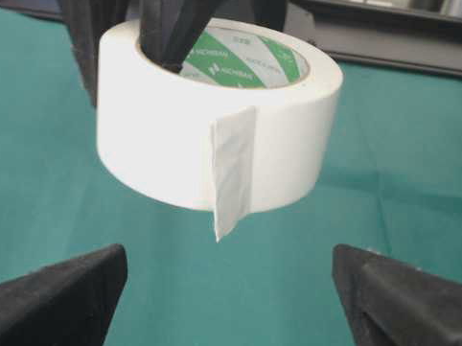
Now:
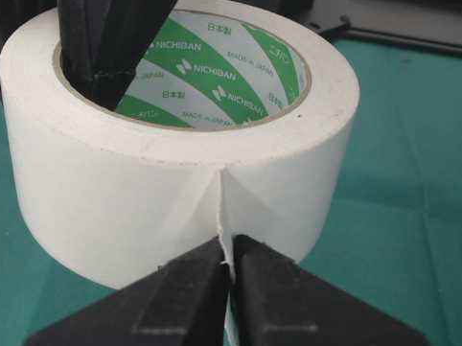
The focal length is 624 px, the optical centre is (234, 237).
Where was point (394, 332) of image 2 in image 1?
on the gripper
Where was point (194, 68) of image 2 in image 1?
[221, 70]
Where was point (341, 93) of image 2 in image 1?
[328, 77]
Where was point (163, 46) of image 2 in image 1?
[200, 53]
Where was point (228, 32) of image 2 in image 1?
[247, 42]
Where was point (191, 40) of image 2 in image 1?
[220, 49]
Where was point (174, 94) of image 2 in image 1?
hidden
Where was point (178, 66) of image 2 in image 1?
[210, 69]
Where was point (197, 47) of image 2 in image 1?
[225, 54]
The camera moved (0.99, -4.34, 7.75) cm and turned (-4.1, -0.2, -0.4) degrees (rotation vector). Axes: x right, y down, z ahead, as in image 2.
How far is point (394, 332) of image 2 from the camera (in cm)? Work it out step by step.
Same point in image 1: it moves with the camera, so can't triangulate
Estimated depth ≈ 8.8 cm
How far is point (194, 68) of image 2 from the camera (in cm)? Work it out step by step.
Same point in image 1: (221, 70)
Lens distortion: small
Without the rotation = (221, 70) rotated by (4.1, 0.2, 0.4) degrees = (224, 21)
Parallax in y = 21 - 68 = -47 px
Pixels from centre = 21 - 237 = -216 px
Depth = (focal length * move down - pixels from centre * move ahead) / parallax = (624 * (-4.34) - (-216) * 7.75) / (-47) = (-2708.16 - (-1674)) / (-47) = -1034.16 / (-47) = 22.0 cm
